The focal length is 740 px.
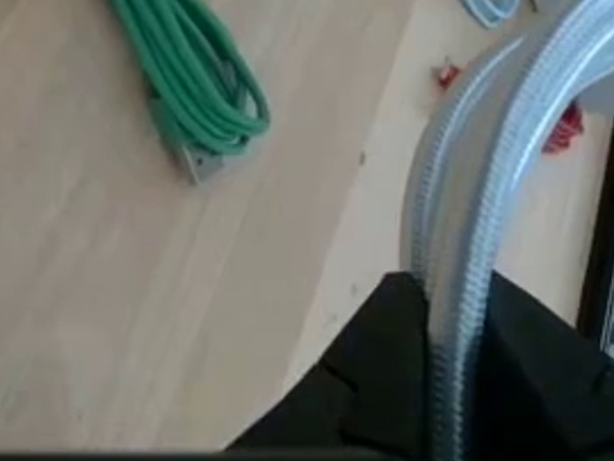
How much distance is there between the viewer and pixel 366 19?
28.2 centimetres

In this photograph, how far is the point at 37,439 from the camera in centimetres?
18.2

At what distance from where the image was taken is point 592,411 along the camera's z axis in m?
0.064

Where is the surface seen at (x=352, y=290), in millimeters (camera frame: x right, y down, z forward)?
(18, 23, 290)

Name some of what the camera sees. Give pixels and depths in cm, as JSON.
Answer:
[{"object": "white coil", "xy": [455, 224], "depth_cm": 8.9}]

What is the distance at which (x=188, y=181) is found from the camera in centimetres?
21.3

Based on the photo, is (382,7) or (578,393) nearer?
(578,393)

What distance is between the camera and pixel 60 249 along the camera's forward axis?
0.181m

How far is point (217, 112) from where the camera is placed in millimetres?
200

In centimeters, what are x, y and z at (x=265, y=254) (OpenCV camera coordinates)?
(-1.3, 0.7, 24.5)

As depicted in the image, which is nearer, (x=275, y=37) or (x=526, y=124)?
(x=526, y=124)

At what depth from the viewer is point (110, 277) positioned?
0.194 meters

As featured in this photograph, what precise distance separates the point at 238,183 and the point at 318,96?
0.165 ft

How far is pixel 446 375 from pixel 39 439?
12.9cm

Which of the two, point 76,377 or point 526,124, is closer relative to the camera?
point 526,124

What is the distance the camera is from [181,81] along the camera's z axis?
0.192 meters

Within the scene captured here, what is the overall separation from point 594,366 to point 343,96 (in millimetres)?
211

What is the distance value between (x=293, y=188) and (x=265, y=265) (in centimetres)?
2.8
